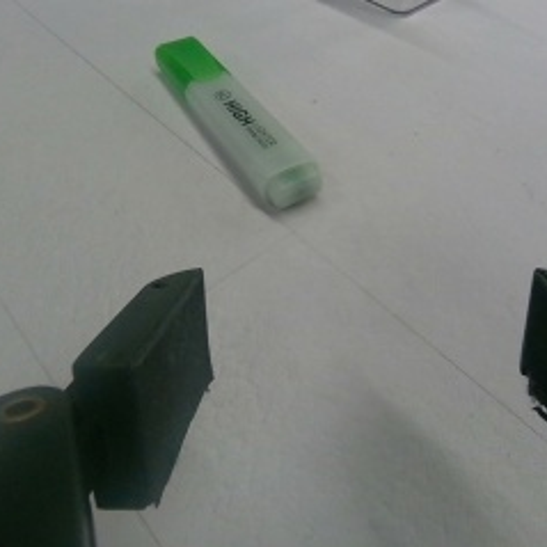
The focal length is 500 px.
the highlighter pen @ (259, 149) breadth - 2.4 centimetres
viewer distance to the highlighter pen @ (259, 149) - 19.4 centimetres
